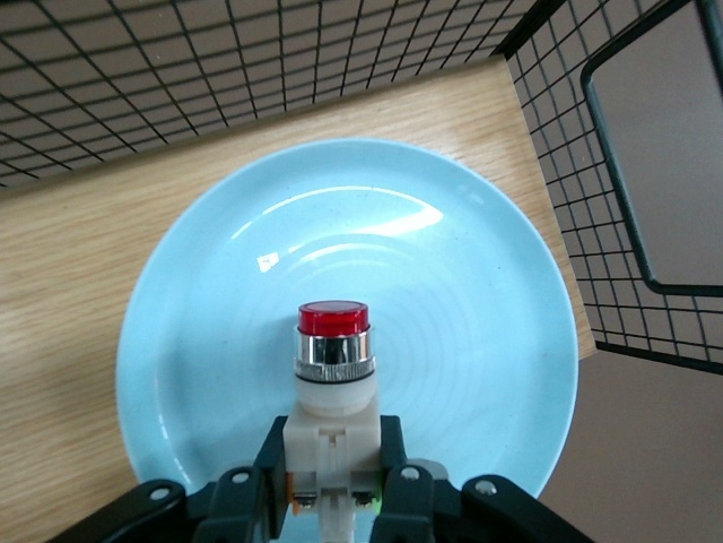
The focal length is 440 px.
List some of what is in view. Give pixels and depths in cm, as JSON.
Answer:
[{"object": "plate", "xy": [215, 339], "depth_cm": 18.1}, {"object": "red button", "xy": [334, 320], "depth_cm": 14.1}]

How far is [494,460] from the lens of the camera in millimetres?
201

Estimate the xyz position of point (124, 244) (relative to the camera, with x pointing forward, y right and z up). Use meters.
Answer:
(0.177, -0.098, 0.013)

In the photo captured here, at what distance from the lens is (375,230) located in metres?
0.192

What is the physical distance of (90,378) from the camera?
0.580 feet

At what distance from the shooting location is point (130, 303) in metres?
0.165

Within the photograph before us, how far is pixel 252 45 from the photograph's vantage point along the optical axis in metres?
0.175

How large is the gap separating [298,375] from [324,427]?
19 mm

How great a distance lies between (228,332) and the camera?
0.182 meters

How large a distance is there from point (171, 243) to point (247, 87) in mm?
71

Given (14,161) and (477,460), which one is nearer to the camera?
(14,161)

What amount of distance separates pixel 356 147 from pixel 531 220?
97 millimetres

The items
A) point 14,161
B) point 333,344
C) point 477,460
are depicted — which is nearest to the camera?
point 333,344

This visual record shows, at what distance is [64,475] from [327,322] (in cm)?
13.3

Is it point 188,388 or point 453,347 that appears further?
point 453,347

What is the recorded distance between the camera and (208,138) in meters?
0.183

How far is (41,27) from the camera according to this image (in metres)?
0.149

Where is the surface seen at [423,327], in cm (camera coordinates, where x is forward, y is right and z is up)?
(19.8, 2.6, -2.3)
